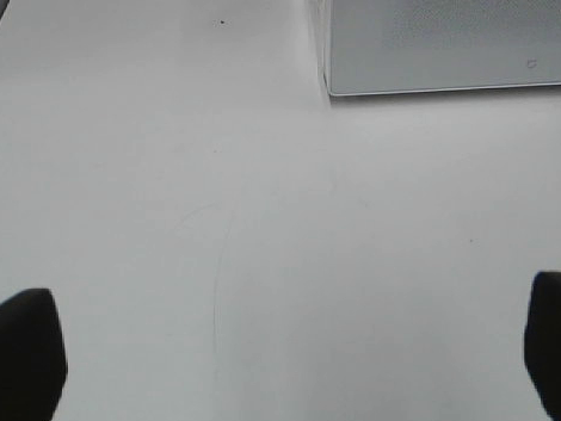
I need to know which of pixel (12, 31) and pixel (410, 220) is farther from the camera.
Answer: Pixel (12, 31)
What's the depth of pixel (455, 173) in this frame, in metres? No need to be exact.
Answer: About 0.48 m
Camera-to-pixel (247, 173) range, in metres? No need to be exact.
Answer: About 0.49 m
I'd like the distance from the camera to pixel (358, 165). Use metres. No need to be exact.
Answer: About 0.49 m
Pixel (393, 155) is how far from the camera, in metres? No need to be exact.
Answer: About 0.50 m
